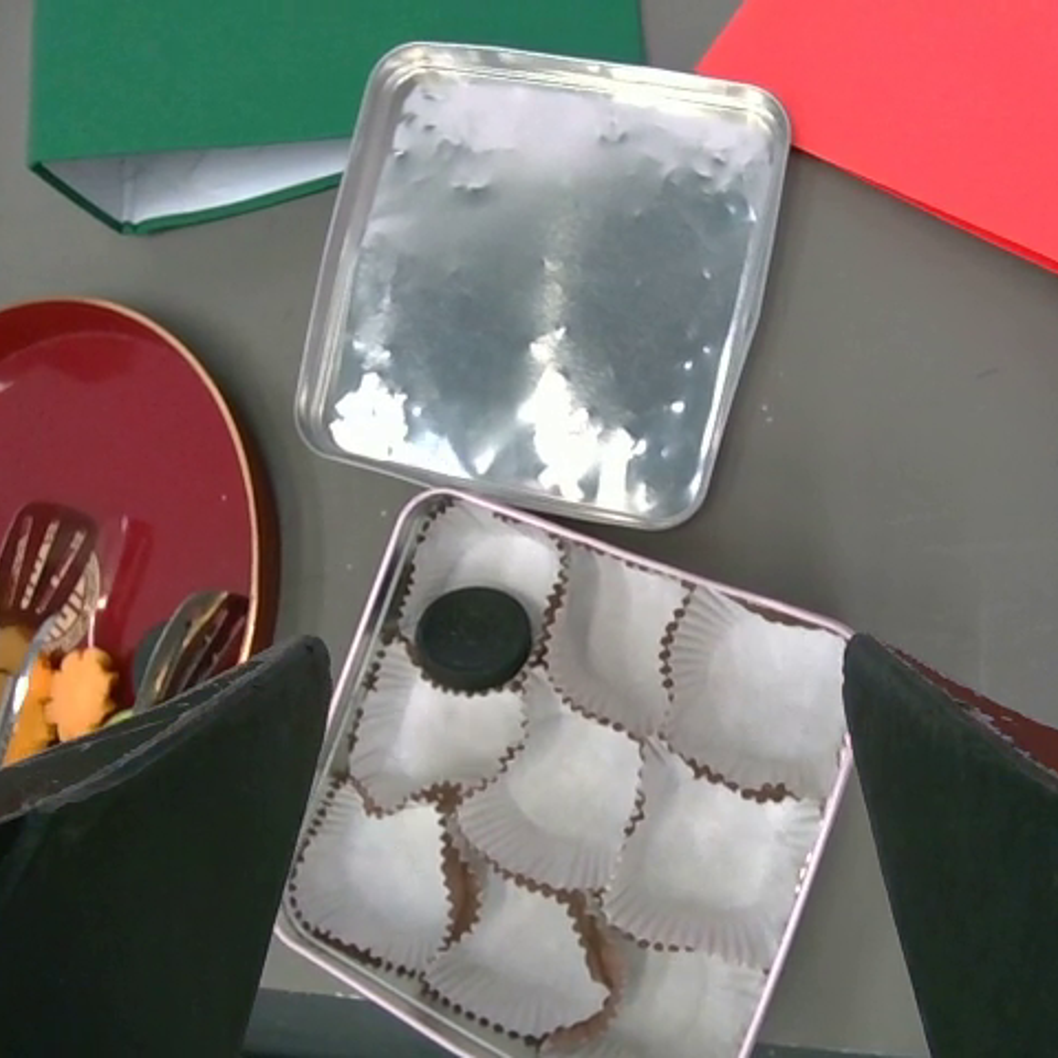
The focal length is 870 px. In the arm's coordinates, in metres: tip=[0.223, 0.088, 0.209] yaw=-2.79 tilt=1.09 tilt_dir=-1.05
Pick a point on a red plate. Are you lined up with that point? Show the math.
Red plate: at (65, 402)
Spot straight below the gripper: (736, 678)
Error right in the image ≈ -0.361 m
Error up in the image ≈ 0.149 m
Image right, in the arm's axes = (cos(yaw), sin(yaw)) = (cos(-2.79), sin(-2.79)) = (-0.939, -0.344)
Image up, in the arm's axes = (-sin(yaw), cos(yaw)) = (0.344, -0.939)
Move = error right × image right + error up × image up = -0.361 × (-0.939, -0.344) + 0.149 × (0.344, -0.939) = (0.390, -0.016) m
New position = tip + move = (0.223, 0.088) + (0.390, -0.016) = (0.613, 0.072) m
Distance to move = √(0.390² + (-0.016)²) = 0.390 m
Lined up (within 0.02 m)? 0.390 ≥ 0.02, so no
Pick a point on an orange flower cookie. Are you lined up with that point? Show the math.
Orange flower cookie: at (84, 682)
Spot straight below the gripper: (736, 678)
Error right in the image ≈ -0.315 m
Error up in the image ≈ 0.001 m
Image right, in the arm's axes = (cos(yaw), sin(yaw)) = (cos(-2.79), sin(-2.79)) = (-0.939, -0.344)
Image up, in the arm's axes = (-sin(yaw), cos(yaw)) = (0.344, -0.939)
Move = error right × image right + error up × image up = -0.315 × (-0.939, -0.344) + 0.001 × (0.344, -0.939) = (0.296, 0.107) m
New position = tip + move = (0.223, 0.088) + (0.296, 0.107) = (0.519, 0.195) m
Distance to move = √(0.296² + 0.107²) = 0.315 m
Lined up (within 0.02 m)? 0.315 ≥ 0.02, so no
